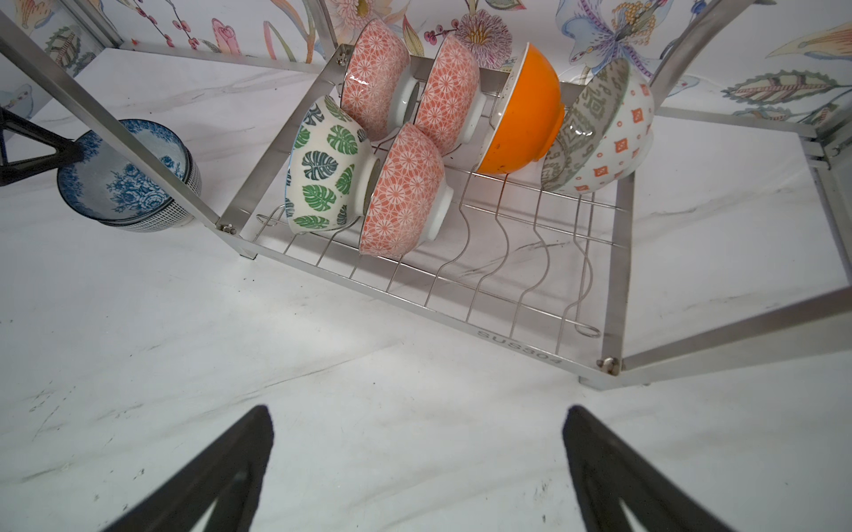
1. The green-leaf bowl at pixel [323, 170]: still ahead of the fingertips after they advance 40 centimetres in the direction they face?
No
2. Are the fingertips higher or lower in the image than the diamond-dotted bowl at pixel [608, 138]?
Lower
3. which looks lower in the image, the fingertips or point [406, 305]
The fingertips
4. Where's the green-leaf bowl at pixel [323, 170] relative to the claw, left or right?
Left
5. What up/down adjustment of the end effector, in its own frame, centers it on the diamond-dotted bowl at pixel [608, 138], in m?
Up by 0.061 metres
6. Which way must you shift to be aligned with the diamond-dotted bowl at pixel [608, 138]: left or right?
Right
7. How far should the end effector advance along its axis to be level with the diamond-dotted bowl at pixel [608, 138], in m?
Approx. 0.184 metres
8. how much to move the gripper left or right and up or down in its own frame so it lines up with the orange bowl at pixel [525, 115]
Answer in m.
Right by 0.090 metres / up by 0.074 metres
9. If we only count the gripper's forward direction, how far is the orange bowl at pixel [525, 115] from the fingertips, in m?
Approx. 0.212 metres
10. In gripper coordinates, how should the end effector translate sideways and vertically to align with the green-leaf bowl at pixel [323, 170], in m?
Left by 0.075 metres / up by 0.040 metres
